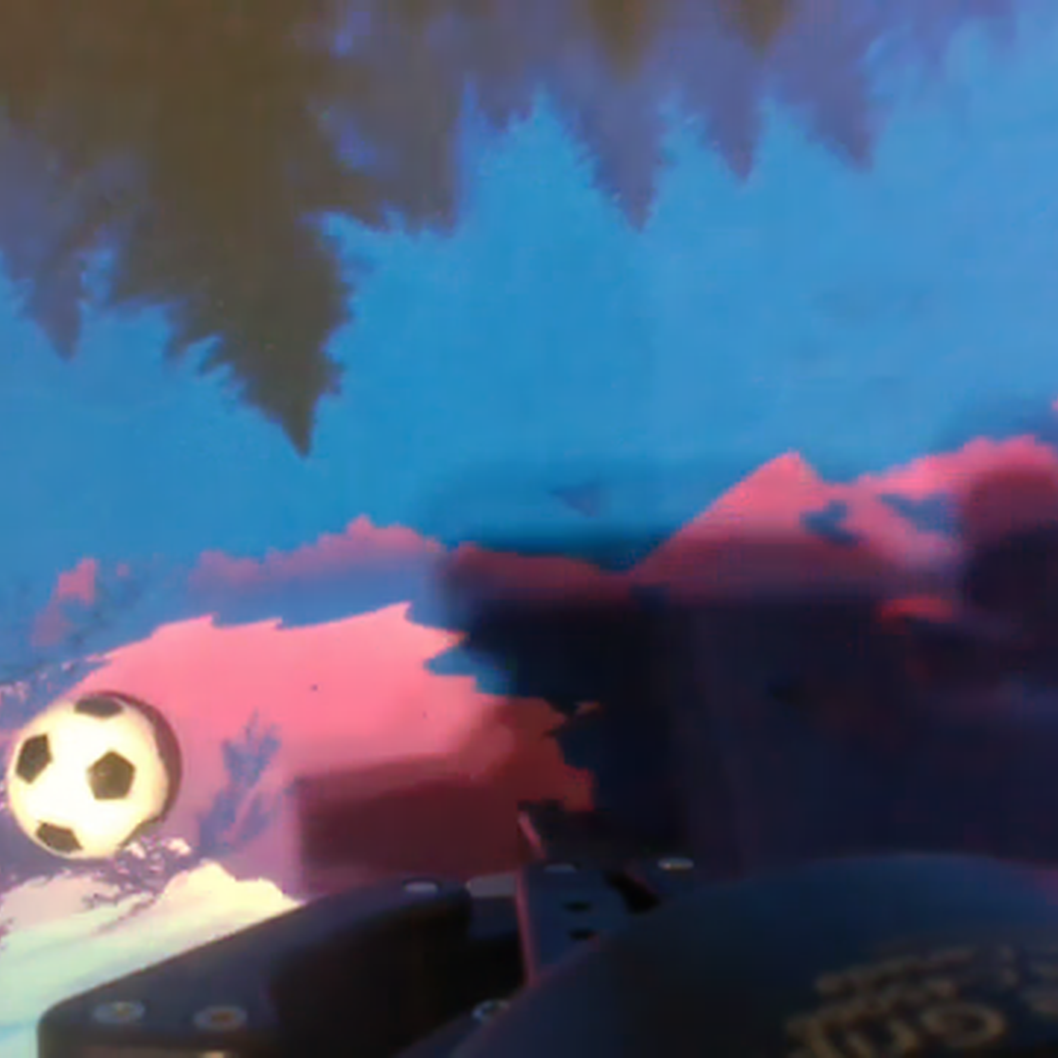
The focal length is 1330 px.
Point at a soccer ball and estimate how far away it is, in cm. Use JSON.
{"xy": [98, 750], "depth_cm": 27.2}
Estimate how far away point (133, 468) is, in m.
0.264
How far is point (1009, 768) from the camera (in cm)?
25.7
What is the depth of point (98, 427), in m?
0.263
